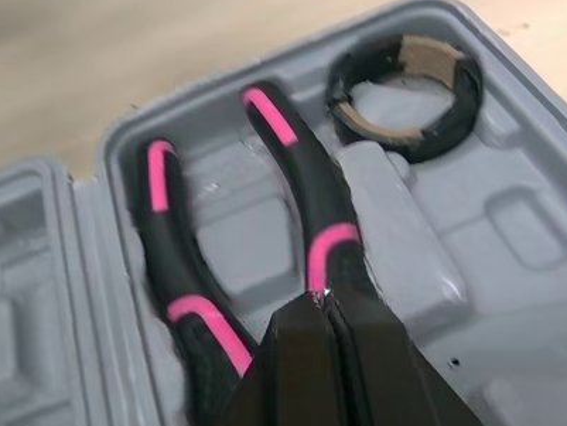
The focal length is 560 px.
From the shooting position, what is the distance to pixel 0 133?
21.7 cm

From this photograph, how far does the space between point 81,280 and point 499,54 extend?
13.0 cm

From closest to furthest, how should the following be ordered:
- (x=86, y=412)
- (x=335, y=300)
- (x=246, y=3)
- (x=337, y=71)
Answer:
(x=335, y=300)
(x=86, y=412)
(x=337, y=71)
(x=246, y=3)

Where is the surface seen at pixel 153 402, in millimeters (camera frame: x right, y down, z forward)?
(-30, 43, 123)

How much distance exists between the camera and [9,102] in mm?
228

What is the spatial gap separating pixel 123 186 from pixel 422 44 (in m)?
0.099

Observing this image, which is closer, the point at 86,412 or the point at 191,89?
the point at 86,412

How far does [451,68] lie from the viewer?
167mm

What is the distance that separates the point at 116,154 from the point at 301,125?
0.058 meters

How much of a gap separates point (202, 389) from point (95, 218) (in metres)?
0.064

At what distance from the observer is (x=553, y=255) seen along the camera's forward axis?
0.130m

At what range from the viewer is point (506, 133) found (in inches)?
6.01

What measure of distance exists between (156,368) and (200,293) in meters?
0.021

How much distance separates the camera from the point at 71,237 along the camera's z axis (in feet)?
0.503

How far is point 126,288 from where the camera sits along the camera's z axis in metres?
0.143

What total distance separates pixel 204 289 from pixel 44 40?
0.171 metres

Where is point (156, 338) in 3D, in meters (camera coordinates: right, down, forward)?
(-0.031, 0.031, 0.134)

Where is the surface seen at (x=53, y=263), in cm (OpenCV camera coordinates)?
(-6.2, 1.4, 14.8)

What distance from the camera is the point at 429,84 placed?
0.553 feet

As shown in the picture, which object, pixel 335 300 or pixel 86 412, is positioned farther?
pixel 86 412

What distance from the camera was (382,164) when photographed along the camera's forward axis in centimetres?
15.0

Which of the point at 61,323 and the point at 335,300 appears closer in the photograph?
the point at 335,300

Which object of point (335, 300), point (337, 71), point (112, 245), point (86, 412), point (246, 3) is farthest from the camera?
point (246, 3)
